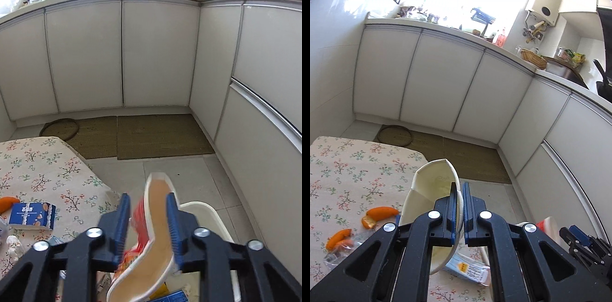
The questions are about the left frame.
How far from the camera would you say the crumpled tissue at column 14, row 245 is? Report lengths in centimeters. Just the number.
21.8

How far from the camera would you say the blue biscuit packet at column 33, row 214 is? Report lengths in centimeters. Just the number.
28.0

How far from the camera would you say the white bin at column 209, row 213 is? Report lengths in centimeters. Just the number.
33.0

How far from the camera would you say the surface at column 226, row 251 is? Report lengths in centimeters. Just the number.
6.4

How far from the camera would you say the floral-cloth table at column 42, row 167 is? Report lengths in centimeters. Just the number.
40.2

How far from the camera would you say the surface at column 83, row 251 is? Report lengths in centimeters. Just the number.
6.3

